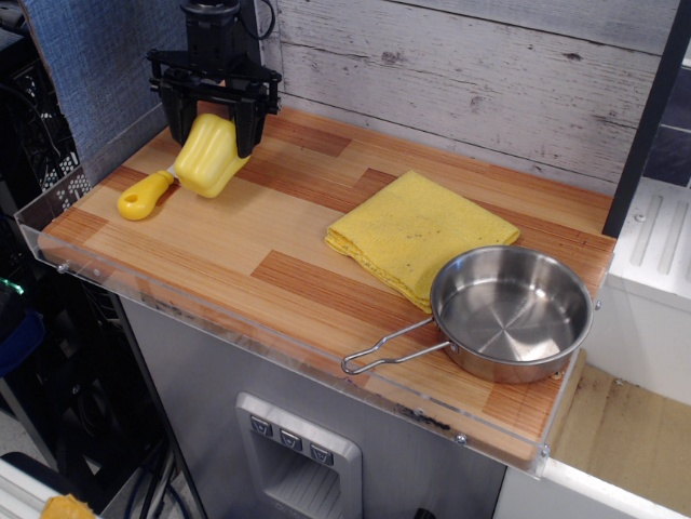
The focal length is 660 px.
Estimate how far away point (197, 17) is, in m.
0.445
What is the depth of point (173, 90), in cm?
49.0
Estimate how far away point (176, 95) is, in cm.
49.3
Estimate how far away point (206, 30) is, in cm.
45.8
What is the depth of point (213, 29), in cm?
45.7
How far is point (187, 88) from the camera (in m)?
0.497
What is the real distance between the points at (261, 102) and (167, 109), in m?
0.074
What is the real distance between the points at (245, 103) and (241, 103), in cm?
0.3
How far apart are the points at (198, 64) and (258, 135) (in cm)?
7.4
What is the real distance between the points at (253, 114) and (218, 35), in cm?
6.0
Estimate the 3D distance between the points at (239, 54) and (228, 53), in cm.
2.3
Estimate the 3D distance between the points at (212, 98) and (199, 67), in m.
0.028
